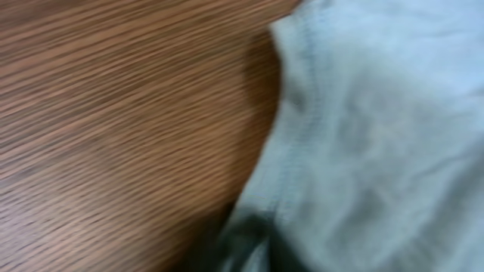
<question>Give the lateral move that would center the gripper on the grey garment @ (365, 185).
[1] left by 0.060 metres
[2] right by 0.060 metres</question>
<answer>[2] right by 0.060 metres</answer>
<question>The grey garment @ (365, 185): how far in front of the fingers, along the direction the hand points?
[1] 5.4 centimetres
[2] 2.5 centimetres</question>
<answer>[2] 2.5 centimetres</answer>
